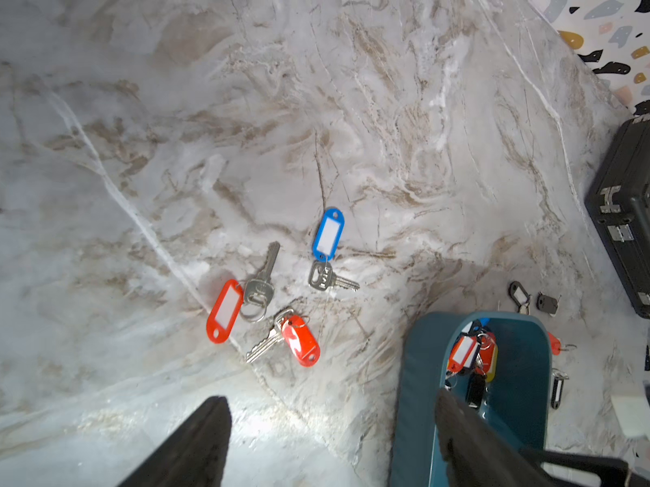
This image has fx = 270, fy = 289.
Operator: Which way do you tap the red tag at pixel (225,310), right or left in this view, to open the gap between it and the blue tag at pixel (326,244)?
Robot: Left
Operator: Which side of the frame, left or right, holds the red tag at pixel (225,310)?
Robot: Left
